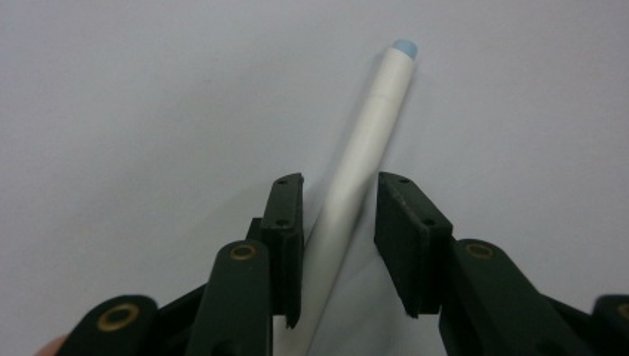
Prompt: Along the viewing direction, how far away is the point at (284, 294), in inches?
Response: 2.8

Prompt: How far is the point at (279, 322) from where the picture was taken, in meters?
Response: 0.089

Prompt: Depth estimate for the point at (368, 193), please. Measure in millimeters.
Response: 114

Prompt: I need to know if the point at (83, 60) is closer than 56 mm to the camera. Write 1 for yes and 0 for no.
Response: 0

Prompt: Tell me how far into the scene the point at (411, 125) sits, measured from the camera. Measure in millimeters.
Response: 124

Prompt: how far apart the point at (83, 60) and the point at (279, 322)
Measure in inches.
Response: 5.3

